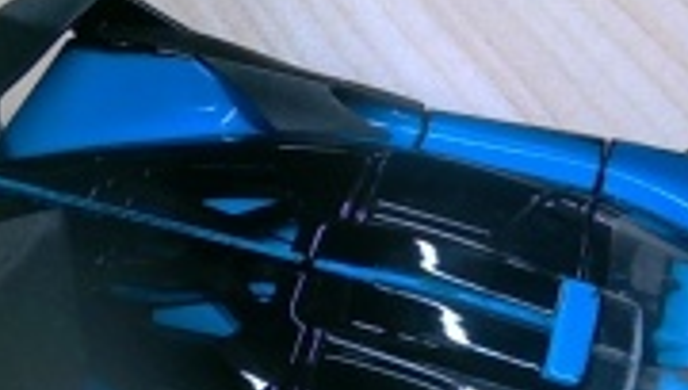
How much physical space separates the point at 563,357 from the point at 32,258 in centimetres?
5.2

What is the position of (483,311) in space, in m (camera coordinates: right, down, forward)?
(0.015, 0.012, 0.086)

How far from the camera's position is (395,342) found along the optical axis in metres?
0.087

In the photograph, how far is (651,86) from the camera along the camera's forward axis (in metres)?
0.139

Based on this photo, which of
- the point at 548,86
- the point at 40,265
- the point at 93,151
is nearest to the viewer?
the point at 40,265

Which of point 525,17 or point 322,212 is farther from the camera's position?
point 525,17

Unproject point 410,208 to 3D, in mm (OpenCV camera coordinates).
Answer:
(8, 2, 95)

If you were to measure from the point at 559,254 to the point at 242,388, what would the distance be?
3.8cm

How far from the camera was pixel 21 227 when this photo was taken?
0.270ft

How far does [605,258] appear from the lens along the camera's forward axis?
9.2 centimetres

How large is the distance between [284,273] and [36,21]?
5.3 centimetres

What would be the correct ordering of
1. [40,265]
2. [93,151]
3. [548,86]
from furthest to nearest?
[548,86] > [93,151] > [40,265]

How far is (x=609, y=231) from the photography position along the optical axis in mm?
94

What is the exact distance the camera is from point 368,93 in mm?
115

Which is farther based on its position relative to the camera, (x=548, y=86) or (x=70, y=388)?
(x=548, y=86)

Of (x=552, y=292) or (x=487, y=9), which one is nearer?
(x=552, y=292)

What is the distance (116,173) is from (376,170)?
1.35 inches

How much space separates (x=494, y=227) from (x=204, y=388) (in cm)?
3.7

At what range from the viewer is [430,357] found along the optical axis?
0.086m

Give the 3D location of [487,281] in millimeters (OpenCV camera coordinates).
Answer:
(16, 9, 88)

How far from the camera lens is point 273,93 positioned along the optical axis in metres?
0.113

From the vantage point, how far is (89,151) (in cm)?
11.2
